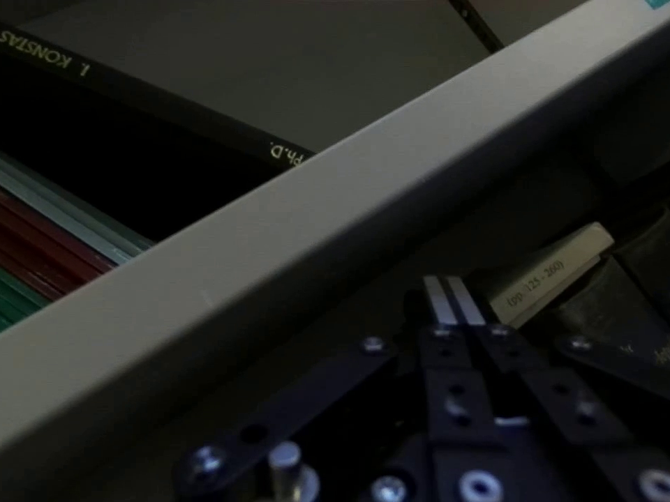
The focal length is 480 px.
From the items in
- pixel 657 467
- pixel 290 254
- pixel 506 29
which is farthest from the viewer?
pixel 506 29

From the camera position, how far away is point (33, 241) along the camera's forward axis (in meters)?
0.240

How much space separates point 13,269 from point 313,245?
0.612ft

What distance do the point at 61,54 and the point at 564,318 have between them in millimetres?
253

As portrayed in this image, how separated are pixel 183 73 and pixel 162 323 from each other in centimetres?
42.5

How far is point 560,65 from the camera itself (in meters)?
0.165

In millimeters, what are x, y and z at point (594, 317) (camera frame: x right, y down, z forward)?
(121, 31, 219)

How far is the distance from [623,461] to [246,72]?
1.621ft

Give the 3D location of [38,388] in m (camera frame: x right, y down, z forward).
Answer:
(-0.069, 0.032, 0.114)

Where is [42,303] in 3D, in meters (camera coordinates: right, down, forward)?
(-0.144, 0.026, 0.242)

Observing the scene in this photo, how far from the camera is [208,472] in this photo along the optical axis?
83mm

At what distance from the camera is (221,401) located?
0.403m

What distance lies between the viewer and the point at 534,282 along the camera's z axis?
21.3 cm

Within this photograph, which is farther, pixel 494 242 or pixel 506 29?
pixel 506 29

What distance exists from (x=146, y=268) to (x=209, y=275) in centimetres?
1.6

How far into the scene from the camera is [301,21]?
0.522m

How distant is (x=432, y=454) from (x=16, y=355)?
9.9 cm

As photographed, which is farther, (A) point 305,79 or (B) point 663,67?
(A) point 305,79

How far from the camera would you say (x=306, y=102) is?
0.493 m

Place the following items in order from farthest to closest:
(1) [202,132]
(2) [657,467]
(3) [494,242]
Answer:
(3) [494,242] > (1) [202,132] > (2) [657,467]

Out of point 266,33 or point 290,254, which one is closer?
point 290,254

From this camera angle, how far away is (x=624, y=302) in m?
0.226

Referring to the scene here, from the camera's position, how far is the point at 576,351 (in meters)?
0.115
